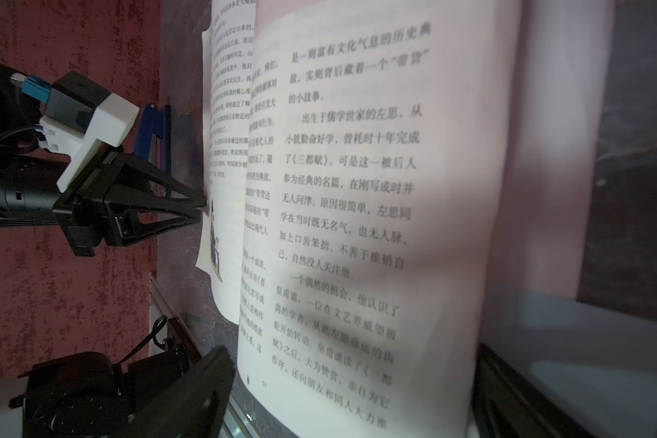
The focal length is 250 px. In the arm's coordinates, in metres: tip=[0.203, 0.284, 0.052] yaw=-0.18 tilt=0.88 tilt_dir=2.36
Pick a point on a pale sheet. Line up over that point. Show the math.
Pale sheet: pixel (595, 346)
Going straight down, the gripper lands at: (357, 354)
Gap right in the image ≈ 0.067 m
Gap up in the image ≈ 0.013 m
Image right, in the arm's axes = (cos(yaw), sin(yaw)) = (cos(-0.18), sin(-0.18)) = (0.984, -0.179)
Image up, in the arm's axes = (-sin(yaw), cos(yaw)) = (0.179, 0.984)
Move = gap right × image right + gap up × image up = 0.067 × (0.984, -0.179) + 0.013 × (0.179, 0.984) = (0.068, 0.001) m
Goal = tip + move = (0.203, 0.284) + (0.068, 0.001) = (0.271, 0.285) m
Distance to move = √(0.068² + 0.001²) = 0.068 m
Lined up before the move (within 0.02 m)? 0.068 ≥ 0.02, so no
